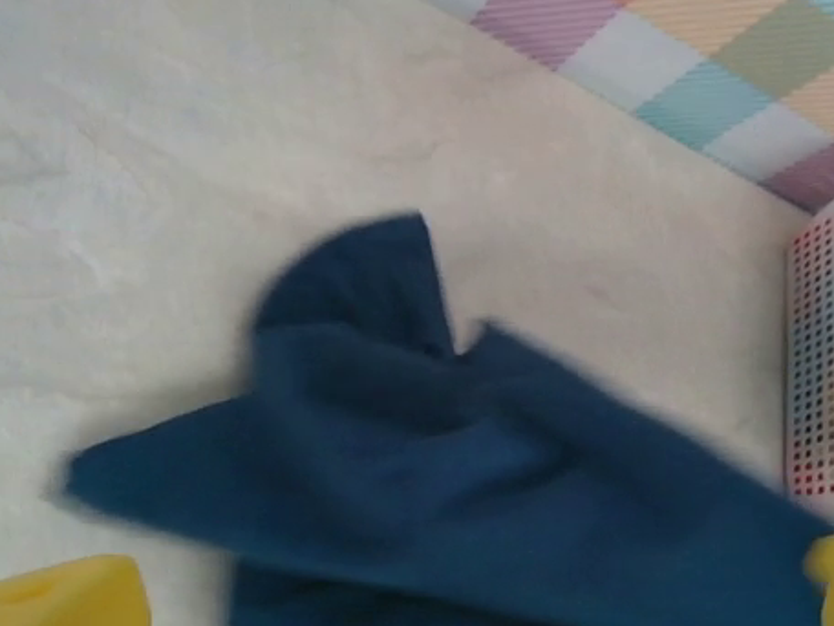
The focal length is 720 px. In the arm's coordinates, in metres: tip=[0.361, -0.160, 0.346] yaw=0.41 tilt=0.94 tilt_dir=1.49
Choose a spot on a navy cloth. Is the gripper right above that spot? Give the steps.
Navy cloth: pixel (386, 615)
Spot straight below the gripper: (123, 580)
Offset right in the image ≈ 0.123 m
Offset up in the image ≈ -0.018 m
Image right, in the arm's axes = (cos(yaw), sin(yaw)) = (cos(0.41), sin(0.41)) = (0.917, 0.399)
Image up, in the arm's axes = (-sin(yaw), cos(yaw)) = (-0.399, 0.917)
Move = offset right × image right + offset up × image up = 0.123 × (0.917, 0.399) + (-0.018) × (-0.399, 0.917) = (0.120, 0.033) m
New position = tip + move = (0.361, -0.160) + (0.120, 0.033) = (0.481, -0.127) m
Distance to move = √(0.120² + 0.033²) = 0.124 m
Lined up (within 0.02 m)? 0.124 ≥ 0.02, so no
